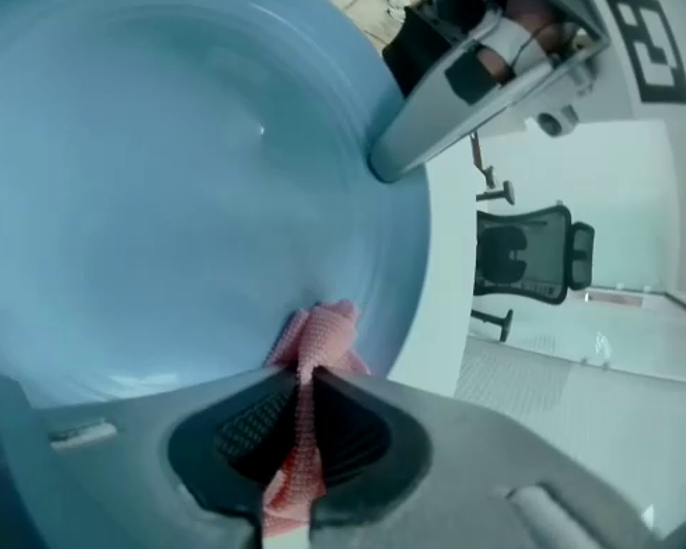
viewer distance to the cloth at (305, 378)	10.3 cm.
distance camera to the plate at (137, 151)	5.7 cm.
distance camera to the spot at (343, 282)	12.9 cm.
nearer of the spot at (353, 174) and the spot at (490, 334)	The spot at (353, 174).
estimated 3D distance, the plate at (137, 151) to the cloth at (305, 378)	13.7 cm.
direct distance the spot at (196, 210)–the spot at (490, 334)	118.1 cm.
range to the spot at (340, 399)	8.1 cm.
